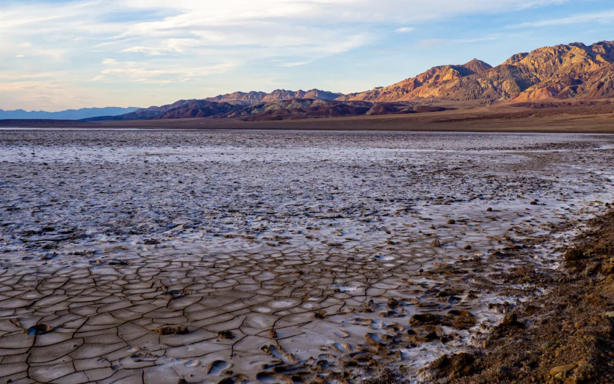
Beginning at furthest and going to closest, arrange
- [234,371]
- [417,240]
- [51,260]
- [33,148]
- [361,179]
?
[33,148], [361,179], [417,240], [51,260], [234,371]

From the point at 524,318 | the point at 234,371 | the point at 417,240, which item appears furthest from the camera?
the point at 417,240

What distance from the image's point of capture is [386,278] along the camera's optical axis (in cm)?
537

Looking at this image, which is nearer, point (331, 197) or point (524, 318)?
point (524, 318)

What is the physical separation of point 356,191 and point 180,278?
692 centimetres

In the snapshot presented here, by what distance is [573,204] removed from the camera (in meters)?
9.85

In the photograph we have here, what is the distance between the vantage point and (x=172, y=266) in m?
5.75

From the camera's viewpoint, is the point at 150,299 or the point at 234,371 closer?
the point at 234,371

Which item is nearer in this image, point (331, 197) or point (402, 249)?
point (402, 249)

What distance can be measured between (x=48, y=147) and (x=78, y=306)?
26.2 metres

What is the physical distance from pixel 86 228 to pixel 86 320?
375cm

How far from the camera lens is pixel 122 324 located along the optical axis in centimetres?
409

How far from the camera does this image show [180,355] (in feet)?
11.7

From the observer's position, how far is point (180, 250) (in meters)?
6.43

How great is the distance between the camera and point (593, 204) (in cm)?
973

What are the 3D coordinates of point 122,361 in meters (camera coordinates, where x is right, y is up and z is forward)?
(-1.31, -1.20, 3.46)

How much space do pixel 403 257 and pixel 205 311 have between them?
110 inches

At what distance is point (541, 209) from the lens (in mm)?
9289

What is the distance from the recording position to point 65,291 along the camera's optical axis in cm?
485

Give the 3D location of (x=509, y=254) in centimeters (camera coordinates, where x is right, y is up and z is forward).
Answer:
(261, -80, 627)

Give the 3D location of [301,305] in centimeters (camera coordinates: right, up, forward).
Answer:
(-5, -106, 458)

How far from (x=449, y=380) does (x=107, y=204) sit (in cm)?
808

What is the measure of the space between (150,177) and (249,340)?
10.9m
